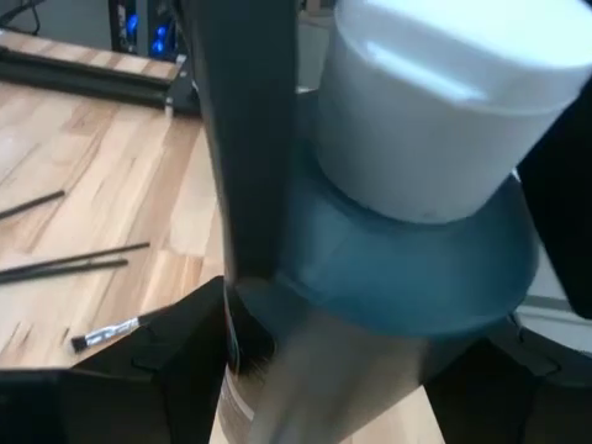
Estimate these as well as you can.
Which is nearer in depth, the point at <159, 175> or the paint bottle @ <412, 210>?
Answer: The paint bottle @ <412, 210>
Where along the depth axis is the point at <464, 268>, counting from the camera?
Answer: About 53 mm
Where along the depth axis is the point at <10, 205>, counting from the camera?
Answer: About 400 mm
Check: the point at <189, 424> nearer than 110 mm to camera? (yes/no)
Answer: Yes
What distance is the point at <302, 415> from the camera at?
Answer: About 81 mm
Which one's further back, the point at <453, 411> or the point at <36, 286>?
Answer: The point at <36, 286>
